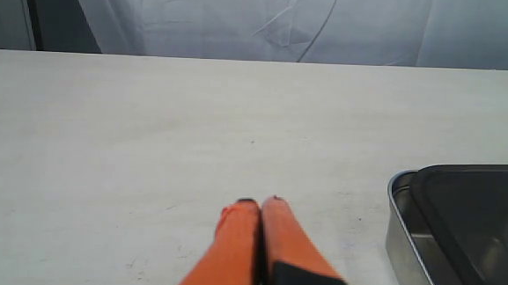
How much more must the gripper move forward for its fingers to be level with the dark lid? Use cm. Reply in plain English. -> That'd be 21.2 cm.
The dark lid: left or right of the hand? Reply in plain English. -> Confirmed: right.
